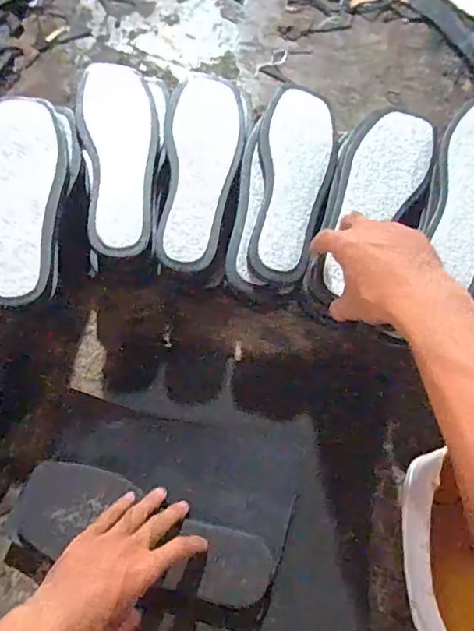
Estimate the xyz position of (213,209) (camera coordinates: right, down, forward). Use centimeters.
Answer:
(-2.6, -11.5, 55.2)

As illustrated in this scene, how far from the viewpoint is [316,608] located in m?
0.521

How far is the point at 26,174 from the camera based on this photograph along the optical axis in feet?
1.763

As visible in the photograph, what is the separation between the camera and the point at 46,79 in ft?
2.515

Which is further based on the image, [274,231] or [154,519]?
[274,231]

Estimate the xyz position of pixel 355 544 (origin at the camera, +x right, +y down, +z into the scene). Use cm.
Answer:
(12.8, 24.7, 54.6)

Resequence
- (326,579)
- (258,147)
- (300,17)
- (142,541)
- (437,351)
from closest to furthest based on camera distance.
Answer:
(437,351), (142,541), (326,579), (258,147), (300,17)

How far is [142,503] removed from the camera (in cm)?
50.1

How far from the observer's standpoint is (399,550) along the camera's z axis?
0.538 meters

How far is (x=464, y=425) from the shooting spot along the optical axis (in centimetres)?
29.8

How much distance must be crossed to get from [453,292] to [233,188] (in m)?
0.285

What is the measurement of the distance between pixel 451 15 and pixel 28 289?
2.707 feet

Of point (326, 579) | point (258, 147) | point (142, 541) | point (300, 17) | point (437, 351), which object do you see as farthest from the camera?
point (300, 17)

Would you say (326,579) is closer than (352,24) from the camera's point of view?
Yes

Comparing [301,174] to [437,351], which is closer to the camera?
[437,351]

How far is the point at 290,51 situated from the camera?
2.721 ft

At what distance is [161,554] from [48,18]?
0.829 meters

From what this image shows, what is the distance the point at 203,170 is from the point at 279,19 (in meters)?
0.438

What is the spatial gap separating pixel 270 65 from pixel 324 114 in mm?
253

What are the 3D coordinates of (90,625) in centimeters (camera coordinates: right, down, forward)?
(-11.2, 23.7, 38.8)

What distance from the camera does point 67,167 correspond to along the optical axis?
0.556 m

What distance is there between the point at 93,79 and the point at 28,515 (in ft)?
1.613

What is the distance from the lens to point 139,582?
423 millimetres
